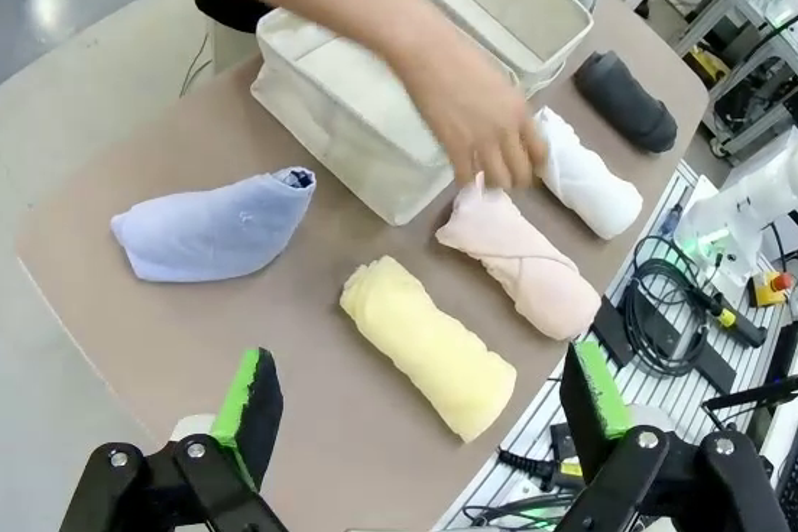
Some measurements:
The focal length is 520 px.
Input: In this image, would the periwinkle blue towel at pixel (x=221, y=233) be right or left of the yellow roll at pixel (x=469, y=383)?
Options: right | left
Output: left
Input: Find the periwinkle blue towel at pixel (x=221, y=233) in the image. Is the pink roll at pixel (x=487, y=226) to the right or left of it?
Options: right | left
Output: right
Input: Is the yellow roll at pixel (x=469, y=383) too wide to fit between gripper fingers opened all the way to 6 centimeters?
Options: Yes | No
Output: Yes
